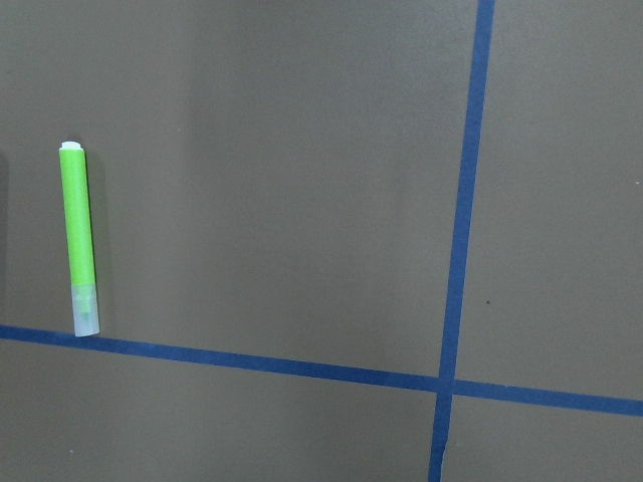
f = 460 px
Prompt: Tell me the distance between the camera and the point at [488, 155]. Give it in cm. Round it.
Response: 29 cm

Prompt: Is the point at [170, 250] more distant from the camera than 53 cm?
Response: No

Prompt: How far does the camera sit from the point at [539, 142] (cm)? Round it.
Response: 29 cm

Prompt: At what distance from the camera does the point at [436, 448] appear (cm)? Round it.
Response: 30 cm

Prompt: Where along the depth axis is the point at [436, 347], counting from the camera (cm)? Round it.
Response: 30 cm

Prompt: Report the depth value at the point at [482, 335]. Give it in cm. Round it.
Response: 30 cm

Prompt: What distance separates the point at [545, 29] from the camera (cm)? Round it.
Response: 29 cm

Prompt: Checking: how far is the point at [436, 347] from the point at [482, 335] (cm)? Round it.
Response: 3 cm

